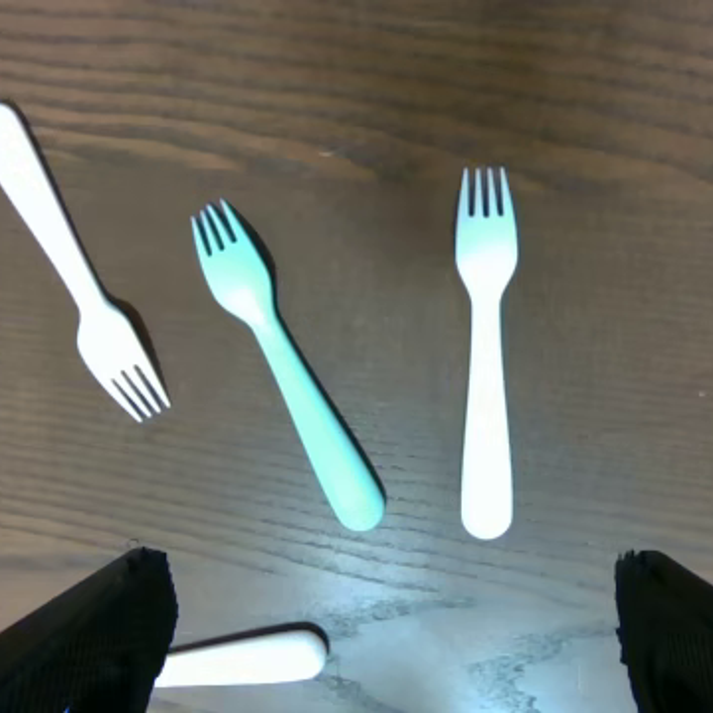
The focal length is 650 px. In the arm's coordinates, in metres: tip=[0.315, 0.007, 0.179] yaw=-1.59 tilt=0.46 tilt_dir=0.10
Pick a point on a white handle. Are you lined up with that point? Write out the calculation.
White handle: pixel (0, 137)
Where the gripper would land: (410, 433)
Error right in the image ≈ -0.189 m
Error up in the image ≈ 0.130 m
Image right, in the arm's axes = (cos(yaw), sin(yaw)) = (cos(-1.59), sin(-1.59)) = (-0.019, -1.000)
Image up, in the arm's axes = (-sin(yaw), cos(yaw)) = (1.000, -0.019)
Move = error right × image right + error up × image up = -0.189 × (-0.019, -1.000) + 0.130 × (1.000, -0.019) = (0.134, 0.187) m
Target = tip + move = (0.315, 0.007) + (0.134, 0.187) = (0.449, 0.194) m
Length of the move = √(0.134² + 0.187²) = 0.230 m
Lined up (within 0.02 m)? 0.230 ≥ 0.02, so no
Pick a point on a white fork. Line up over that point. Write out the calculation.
White fork: pixel (111, 349)
Where the gripper would land: (410, 433)
Error right in the image ≈ -0.134 m
Error up in the image ≈ 0.035 m
Image right, in the arm's axes = (cos(yaw), sin(yaw)) = (cos(-1.59), sin(-1.59)) = (-0.019, -1.000)
Image up, in the arm's axes = (-sin(yaw), cos(yaw)) = (1.000, -0.019)
Move = error right × image right + error up × image up = -0.134 × (-0.019, -1.000) + 0.035 × (1.000, -0.019) = (0.038, 0.133) m
Target = tip + move = (0.315, 0.007) + (0.038, 0.133) = (0.353, 0.140) m
Length of the move = √(0.038² + 0.133²) = 0.138 m
Lined up already (within 0.02 m)? 0.138 ≥ 0.02, so no
